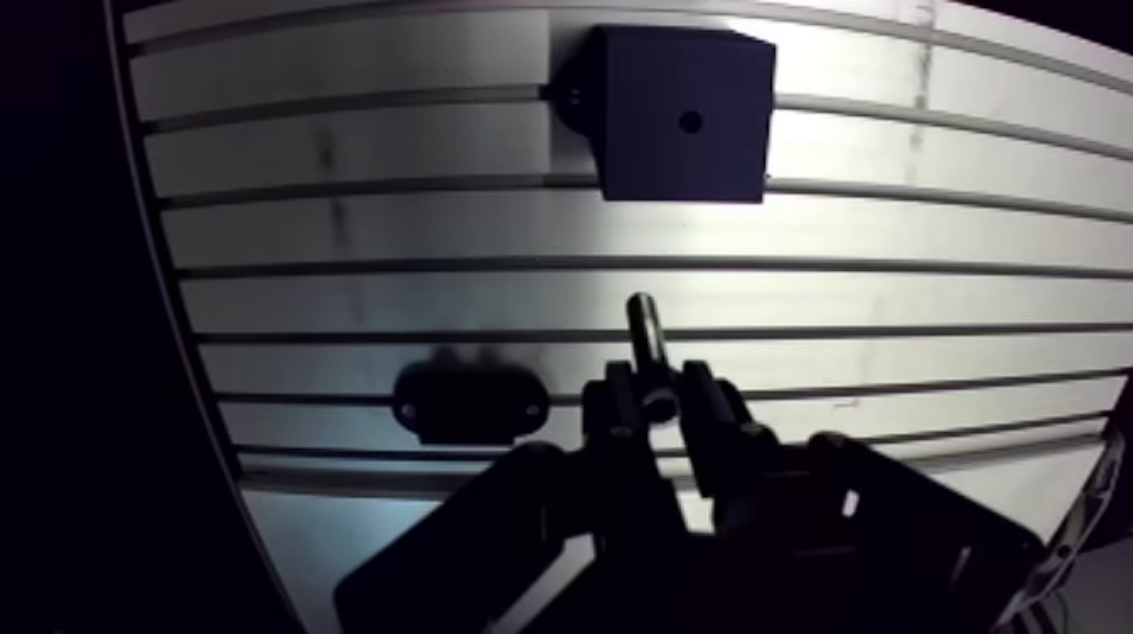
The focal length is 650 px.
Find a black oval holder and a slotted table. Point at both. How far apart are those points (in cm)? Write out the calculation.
Black oval holder: at (471, 403), depth ≈ 41.5 cm
Slotted table: at (945, 220), depth ≈ 35.6 cm
Gap in the image plane ≈ 32.9 cm
Depth gap = 41.5 − 35.6 = 5.9 cm
Total distance = √(gap in the image plane² + depth gap²) = √(32.9² + 5.9²) = 33.4 cm
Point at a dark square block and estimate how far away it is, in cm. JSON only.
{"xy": [683, 113], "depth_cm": 26.9}
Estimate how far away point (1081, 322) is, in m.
0.395
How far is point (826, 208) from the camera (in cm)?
35.6
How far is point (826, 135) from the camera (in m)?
0.333
